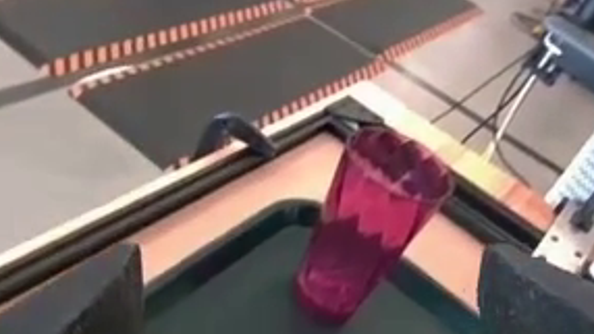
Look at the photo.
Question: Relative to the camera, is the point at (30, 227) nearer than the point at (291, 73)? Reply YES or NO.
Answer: YES

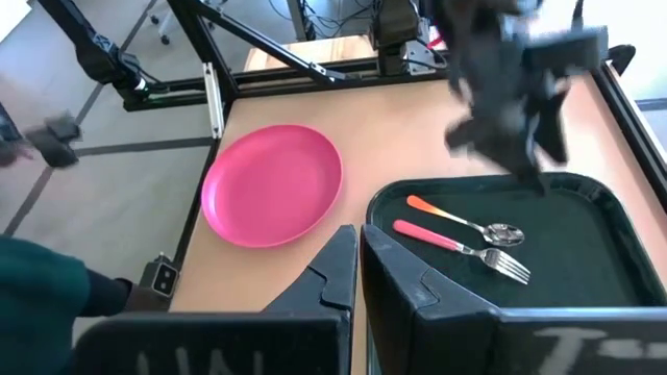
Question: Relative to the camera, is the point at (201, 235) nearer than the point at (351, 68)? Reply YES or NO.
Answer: YES

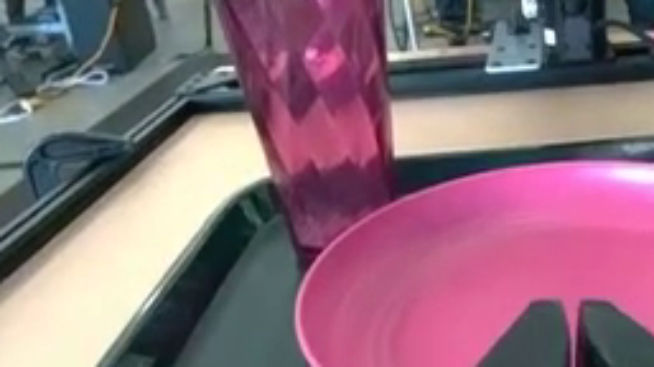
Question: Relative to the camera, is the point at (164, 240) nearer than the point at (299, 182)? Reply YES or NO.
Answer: NO

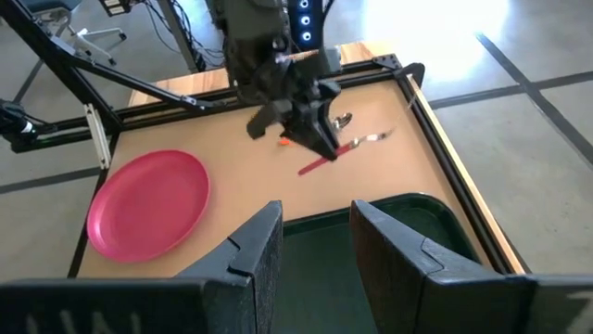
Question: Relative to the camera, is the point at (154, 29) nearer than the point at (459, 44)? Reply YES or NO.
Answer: NO

